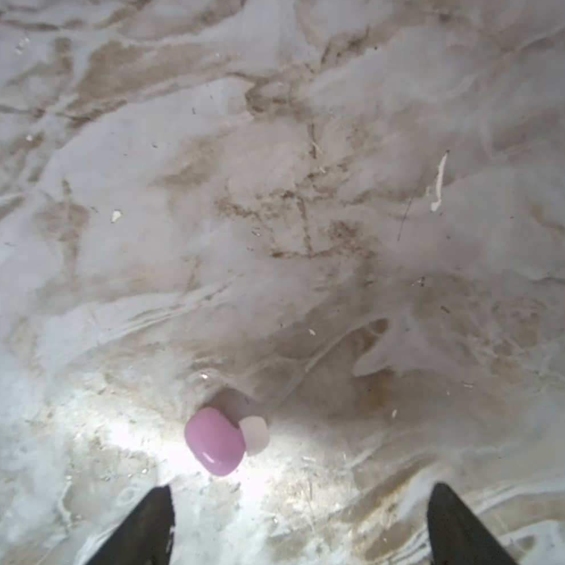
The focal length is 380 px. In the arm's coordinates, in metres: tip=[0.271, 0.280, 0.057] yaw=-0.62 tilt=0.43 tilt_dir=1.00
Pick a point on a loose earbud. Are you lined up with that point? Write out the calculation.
Loose earbud: at (214, 440)
Where the gripper would land: (300, 434)
Error right in the image ≈ -0.029 m
Error up in the image ≈ 0.001 m
Image right, in the arm's axes = (cos(yaw), sin(yaw)) = (cos(-0.62), sin(-0.62)) = (0.814, -0.581)
Image up, in the arm's axes = (-sin(yaw), cos(yaw)) = (0.581, 0.814)
Move = error right × image right + error up × image up = -0.029 × (0.814, -0.581) + 0.001 × (0.581, 0.814) = (-0.023, 0.018) m
Goal = tip + move = (0.271, 0.280) + (-0.023, 0.018) = (0.248, 0.298) m
Distance to move = √((-0.023)² + 0.018²) = 0.029 m
Lined up (within 0.02 m)? 0.029 ≥ 0.02, so no
